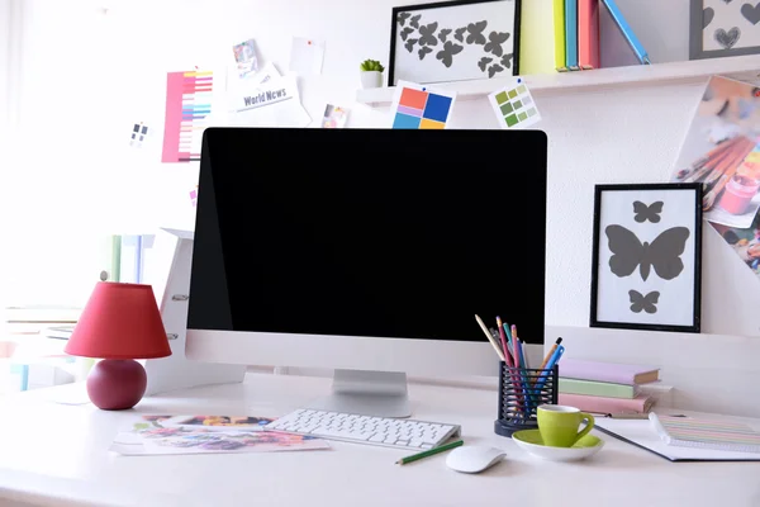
(1) Give the range difference of the pink book @ (x=608, y=372) relative to the white keyboard @ (x=365, y=429). No need to be exact.
Solution: 0.3 m.
(2) the photo on wall @ (x=647, y=257) or the red table lamp nearer to camera
Solution: The red table lamp.
(3) Could you estimate how far the monitor stand is from the camera? No need to be exact.
Solution: 1.9 m.
(4) What's the depth to the computer monitor? No need to be exact.
Solution: 1.8 m.
(5) From the camera, how far is the surface at (x=174, y=274)? No need to be exact.
Solution: 2.0 m.
